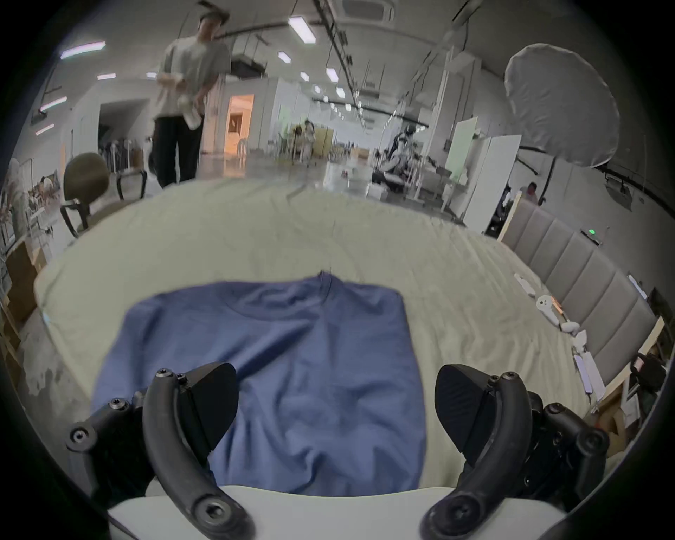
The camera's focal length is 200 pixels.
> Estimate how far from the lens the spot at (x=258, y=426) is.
6 inches
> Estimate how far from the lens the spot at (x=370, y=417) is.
8 inches
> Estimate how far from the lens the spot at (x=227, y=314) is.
11 inches
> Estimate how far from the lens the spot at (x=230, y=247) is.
16 inches
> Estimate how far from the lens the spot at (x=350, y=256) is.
19 inches
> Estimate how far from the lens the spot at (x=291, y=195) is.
32 inches
